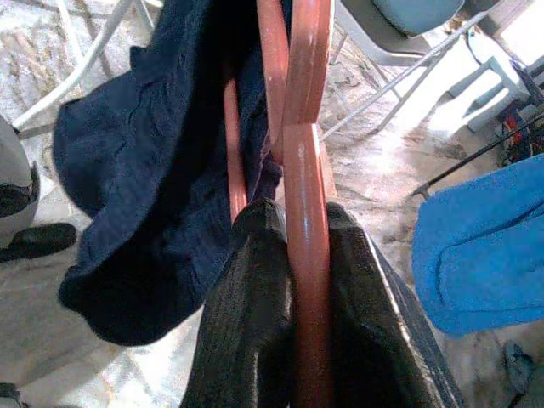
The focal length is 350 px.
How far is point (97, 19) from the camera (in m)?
1.130
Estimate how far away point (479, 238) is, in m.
0.845
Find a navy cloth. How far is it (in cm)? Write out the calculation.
Location: (478, 248)
Opposite edges: (478, 178), (478, 330)
Apparent size = 330 - 178 = 152 px
True size ~ 37.8 cm
Distance = focal length * true size / apparent size = 350 * 37.8 / 152 = 87.0 cm
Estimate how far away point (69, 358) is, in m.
0.681
